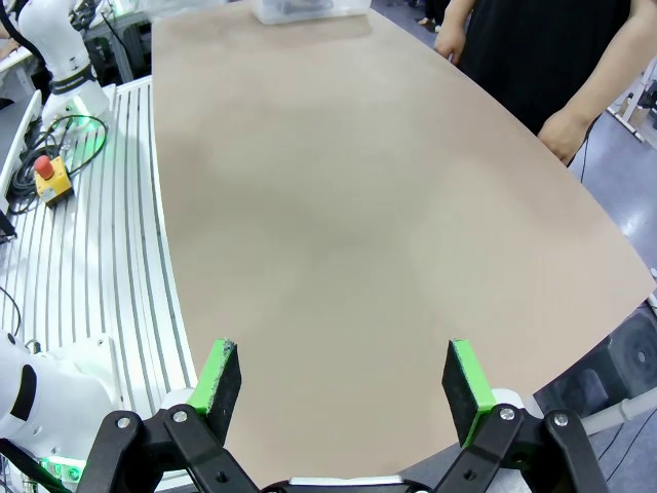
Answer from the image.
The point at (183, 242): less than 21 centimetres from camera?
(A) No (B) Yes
(A)
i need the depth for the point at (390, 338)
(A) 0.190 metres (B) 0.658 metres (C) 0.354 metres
(C)
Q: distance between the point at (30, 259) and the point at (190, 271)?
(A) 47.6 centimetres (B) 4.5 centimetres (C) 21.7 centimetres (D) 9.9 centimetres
(A)
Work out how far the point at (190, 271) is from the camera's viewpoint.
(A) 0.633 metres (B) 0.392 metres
(B)
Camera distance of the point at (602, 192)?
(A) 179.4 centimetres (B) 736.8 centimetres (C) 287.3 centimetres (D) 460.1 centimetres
(A)
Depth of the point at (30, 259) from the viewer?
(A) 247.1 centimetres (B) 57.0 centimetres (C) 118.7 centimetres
(B)
